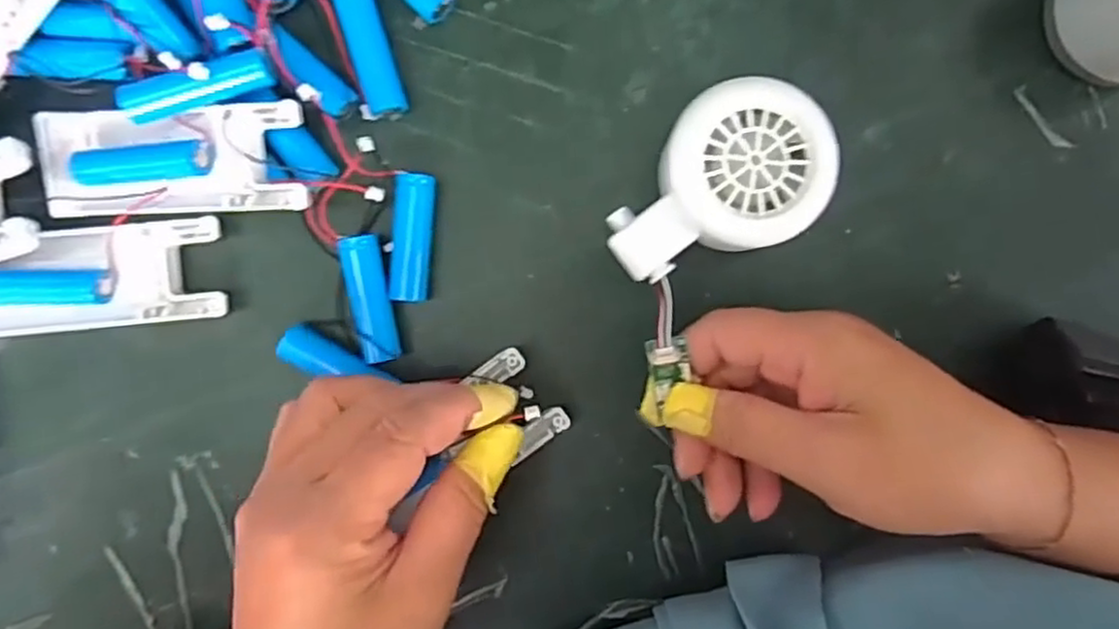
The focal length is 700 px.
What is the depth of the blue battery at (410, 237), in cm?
28.1
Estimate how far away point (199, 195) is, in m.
0.25
